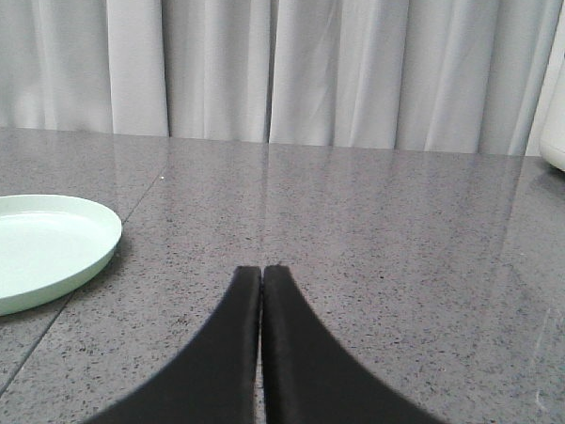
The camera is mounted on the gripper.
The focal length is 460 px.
Estimate how far from the lens the pale mint-green plate is. Use cm. Answer in JSON. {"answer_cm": 31.4}
Sideways, where's the pale mint-green plate compared to the fingertips? Use cm. Answer in JSON. Use signs: + is right. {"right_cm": -16.6}
